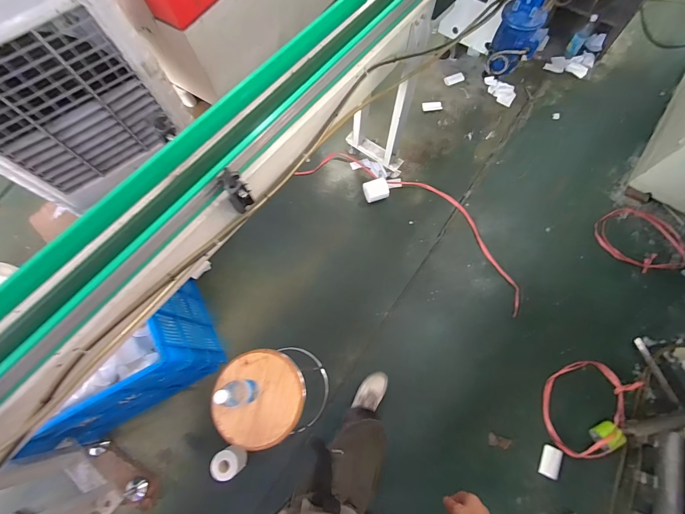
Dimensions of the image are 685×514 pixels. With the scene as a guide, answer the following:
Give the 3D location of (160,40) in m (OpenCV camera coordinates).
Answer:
(-0.927, -1.104, 1.605)

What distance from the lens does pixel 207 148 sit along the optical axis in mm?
797

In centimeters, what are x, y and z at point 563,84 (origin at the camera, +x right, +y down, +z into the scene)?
(130.6, -102.0, 185.4)

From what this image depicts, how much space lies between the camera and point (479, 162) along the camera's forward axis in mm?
1665

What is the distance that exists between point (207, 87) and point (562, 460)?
8.496ft

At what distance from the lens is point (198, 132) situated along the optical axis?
75.5cm

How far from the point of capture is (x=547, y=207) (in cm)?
163.0

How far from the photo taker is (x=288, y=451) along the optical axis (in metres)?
1.310

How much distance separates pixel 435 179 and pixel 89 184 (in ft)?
5.076

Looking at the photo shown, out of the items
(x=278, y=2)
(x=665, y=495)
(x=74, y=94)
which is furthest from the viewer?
(x=278, y=2)

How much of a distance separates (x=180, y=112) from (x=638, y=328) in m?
2.135

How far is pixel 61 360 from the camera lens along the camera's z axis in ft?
2.026

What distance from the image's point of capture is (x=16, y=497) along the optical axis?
1.319m

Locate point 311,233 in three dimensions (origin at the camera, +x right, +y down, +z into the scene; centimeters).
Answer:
(-16.8, -12.6, 170.4)

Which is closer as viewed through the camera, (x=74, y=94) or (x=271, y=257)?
(x=74, y=94)

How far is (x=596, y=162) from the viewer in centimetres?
162.4

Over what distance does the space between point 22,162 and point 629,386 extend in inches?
91.33

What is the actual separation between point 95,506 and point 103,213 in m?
1.124

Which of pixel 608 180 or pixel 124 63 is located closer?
pixel 124 63

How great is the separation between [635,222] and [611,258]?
0.861 ft

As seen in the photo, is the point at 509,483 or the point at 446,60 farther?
the point at 446,60

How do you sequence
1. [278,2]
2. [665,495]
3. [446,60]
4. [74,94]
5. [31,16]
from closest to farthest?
[31,16], [74,94], [665,495], [278,2], [446,60]

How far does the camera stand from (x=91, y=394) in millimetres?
993
